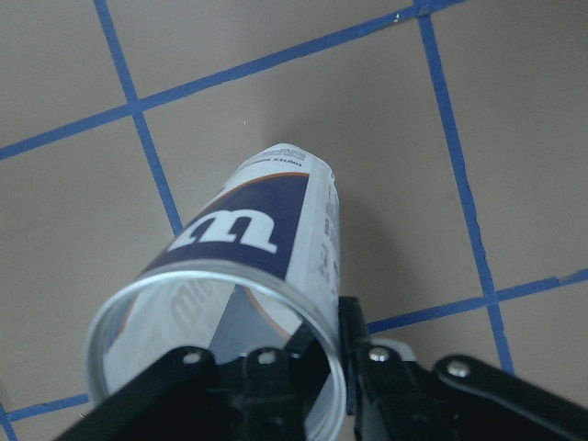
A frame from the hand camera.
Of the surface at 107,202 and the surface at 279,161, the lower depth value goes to the surface at 279,161.
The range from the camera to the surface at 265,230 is 15 cm.
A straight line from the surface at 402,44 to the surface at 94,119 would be 26 cm long.
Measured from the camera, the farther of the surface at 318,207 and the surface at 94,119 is the surface at 94,119.
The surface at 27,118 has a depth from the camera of 37 cm.
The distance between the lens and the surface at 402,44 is 33 cm.
